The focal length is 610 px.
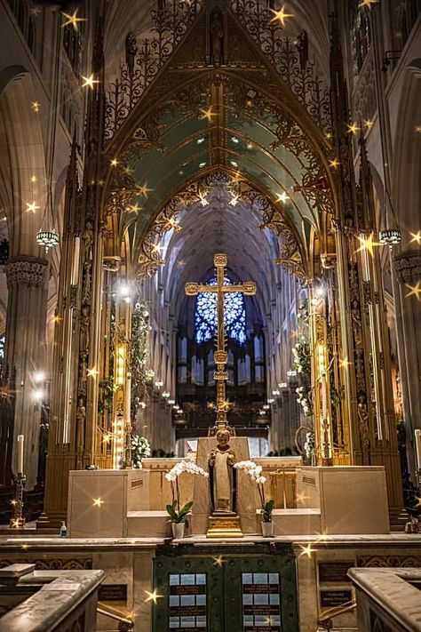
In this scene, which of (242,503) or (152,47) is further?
(152,47)

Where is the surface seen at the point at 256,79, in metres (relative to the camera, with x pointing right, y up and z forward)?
(0.66, 3.42, 8.82)

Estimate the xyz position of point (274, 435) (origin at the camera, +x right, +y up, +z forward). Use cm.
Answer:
(342, -632, 3234)

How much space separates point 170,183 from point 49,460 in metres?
5.47

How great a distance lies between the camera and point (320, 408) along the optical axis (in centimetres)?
1015

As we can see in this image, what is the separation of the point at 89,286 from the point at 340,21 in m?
12.4

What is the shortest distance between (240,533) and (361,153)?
5.26 meters

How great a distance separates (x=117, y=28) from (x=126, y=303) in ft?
33.5

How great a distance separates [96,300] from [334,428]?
4.54 meters

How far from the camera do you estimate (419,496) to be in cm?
930

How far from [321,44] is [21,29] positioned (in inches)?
339

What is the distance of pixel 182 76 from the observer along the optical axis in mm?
8820

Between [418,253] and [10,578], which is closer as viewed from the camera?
[10,578]

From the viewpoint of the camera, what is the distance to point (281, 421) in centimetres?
3002

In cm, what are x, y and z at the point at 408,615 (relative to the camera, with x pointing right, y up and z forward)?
(80, -122, 247)

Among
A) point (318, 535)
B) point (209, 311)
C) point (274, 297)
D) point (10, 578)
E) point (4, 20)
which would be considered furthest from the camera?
point (209, 311)

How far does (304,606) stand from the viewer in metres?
5.42

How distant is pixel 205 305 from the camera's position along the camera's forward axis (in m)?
40.4

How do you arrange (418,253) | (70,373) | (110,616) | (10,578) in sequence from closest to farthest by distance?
(10,578) < (110,616) < (70,373) < (418,253)

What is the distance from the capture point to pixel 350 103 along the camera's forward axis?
16297mm

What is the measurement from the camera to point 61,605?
2752 millimetres

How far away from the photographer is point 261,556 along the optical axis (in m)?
5.64

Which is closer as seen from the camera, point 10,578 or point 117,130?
point 10,578
